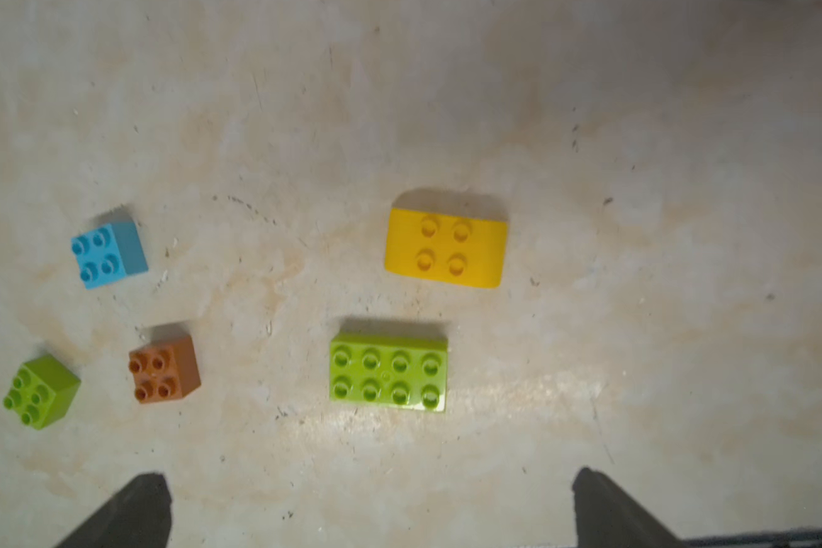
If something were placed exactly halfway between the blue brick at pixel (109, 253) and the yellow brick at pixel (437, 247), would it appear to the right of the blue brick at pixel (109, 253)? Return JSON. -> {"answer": "yes"}
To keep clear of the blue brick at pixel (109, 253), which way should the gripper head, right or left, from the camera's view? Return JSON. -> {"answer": "right"}
